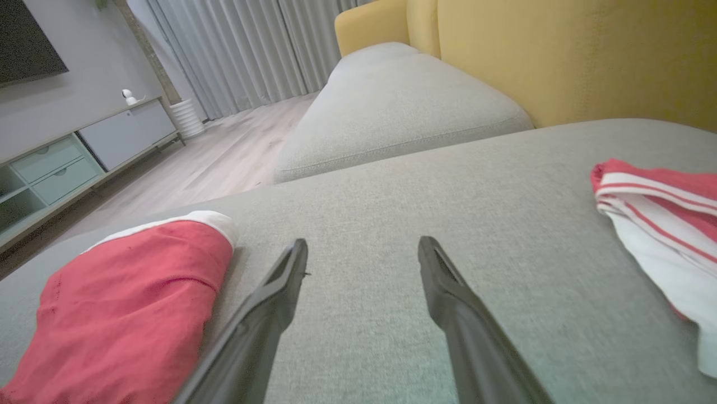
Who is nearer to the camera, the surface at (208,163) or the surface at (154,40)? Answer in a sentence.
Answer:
Looking at the surface at (208,163) and the surface at (154,40), the camera sits closer to the surface at (208,163).
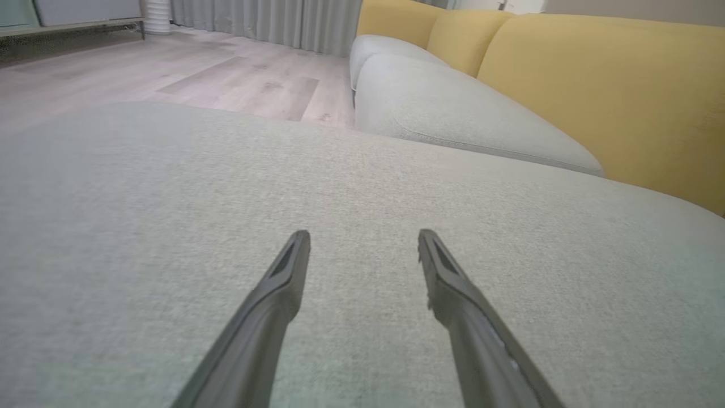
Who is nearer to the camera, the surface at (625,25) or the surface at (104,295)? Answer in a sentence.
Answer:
Looking at the surface at (625,25) and the surface at (104,295), the camera sits closer to the surface at (104,295).
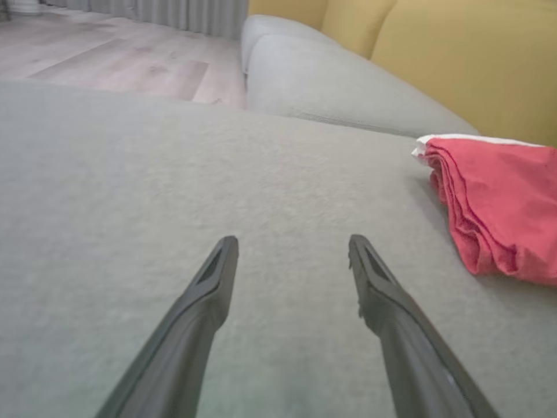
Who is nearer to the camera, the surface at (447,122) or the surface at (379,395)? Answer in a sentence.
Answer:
Looking at the surface at (447,122) and the surface at (379,395), the camera sits closer to the surface at (379,395).
